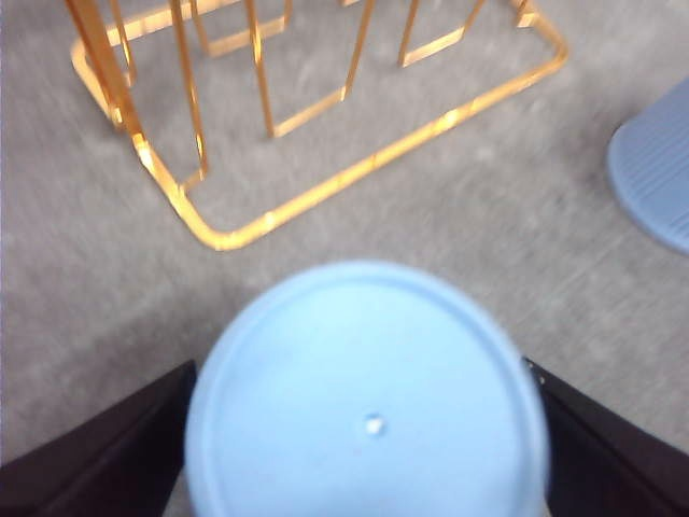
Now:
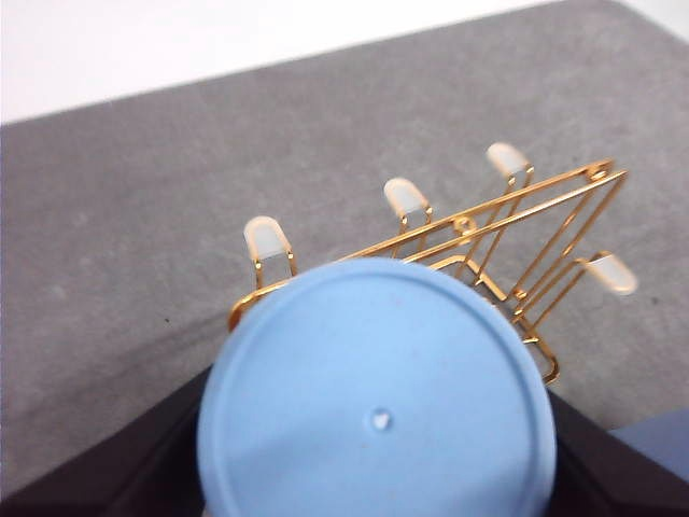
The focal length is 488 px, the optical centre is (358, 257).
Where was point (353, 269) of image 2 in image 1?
moved
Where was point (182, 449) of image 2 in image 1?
on the gripper
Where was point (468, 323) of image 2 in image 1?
moved
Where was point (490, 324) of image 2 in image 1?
moved
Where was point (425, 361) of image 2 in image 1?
moved
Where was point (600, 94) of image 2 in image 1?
out of view
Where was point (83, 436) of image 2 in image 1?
out of view
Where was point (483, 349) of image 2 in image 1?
moved
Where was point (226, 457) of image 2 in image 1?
on the gripper
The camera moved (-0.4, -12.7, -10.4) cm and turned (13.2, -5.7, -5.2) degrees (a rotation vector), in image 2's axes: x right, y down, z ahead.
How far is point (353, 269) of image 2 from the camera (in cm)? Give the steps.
In image 1: it moved, so can't triangulate
Depth: about 8.7 cm
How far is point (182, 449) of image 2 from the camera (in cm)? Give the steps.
In image 1: it moves with the camera, so can't triangulate
Depth: about 8.2 cm
